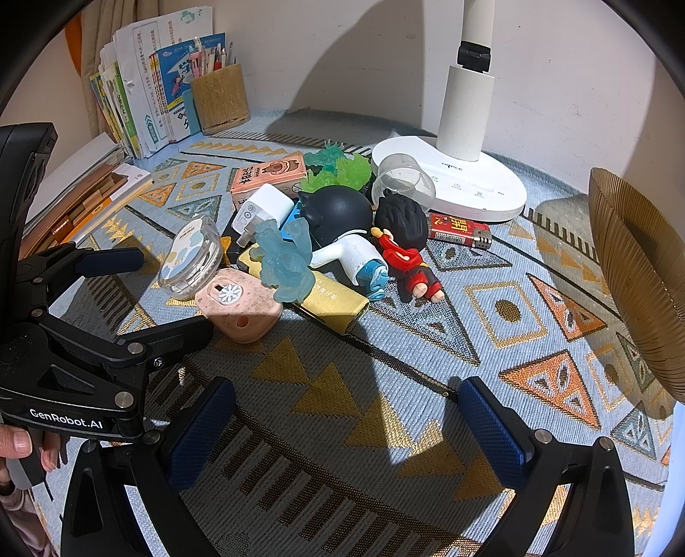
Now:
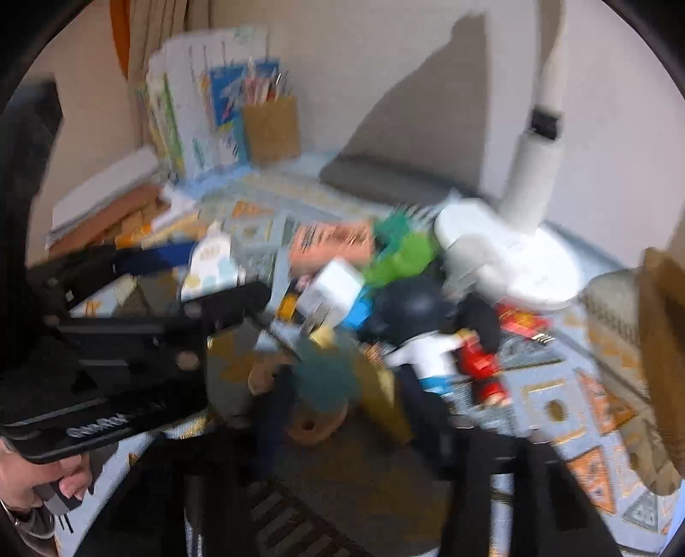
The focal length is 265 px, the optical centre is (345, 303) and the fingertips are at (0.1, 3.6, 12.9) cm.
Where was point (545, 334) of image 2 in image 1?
[487, 238]
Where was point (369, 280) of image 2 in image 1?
[299, 200]
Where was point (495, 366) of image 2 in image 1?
[421, 258]
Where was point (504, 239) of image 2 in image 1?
[441, 160]
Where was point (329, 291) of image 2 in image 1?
[259, 208]
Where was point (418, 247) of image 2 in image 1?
[347, 169]
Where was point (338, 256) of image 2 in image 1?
[269, 182]
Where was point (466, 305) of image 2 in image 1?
[389, 204]
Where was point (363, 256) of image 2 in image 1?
[294, 181]
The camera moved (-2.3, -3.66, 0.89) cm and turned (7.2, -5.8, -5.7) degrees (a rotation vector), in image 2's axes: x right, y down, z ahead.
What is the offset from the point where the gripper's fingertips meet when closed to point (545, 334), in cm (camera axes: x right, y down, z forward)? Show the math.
Same point in image 1: (487, 238)
Lens distortion: too large to triangulate
Depth by eye ≈ 14.7 cm
Right of the camera ≈ 14.1 cm
Down from the camera ≈ 2.2 cm
From the fingertips = (right, down, depth) - fingertips = (14.1, 2.2, 14.7) - (0.1, 3.6, 12.9) = (14.0, -1.4, 1.8) cm
Between the fingers? no
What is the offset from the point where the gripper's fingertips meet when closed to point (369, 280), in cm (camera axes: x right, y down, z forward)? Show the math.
Same point in image 1: (299, 200)
Lens distortion: too large to triangulate
Depth by eye ≈ 16.4 cm
Right of the camera = (x - centre x) · depth / focal length = (369 - 345) · 16.4 / 265 = 1.5 cm
Down from the camera = (y - centre y) · depth / focal length = (280 - 303) · 16.4 / 265 = -1.4 cm
From the fingertips = (right, down, depth) - fingertips = (1.5, -1.4, 16.4) - (0.1, 3.6, 12.9) = (1.4, -5.0, 3.5) cm
Between the fingers? no
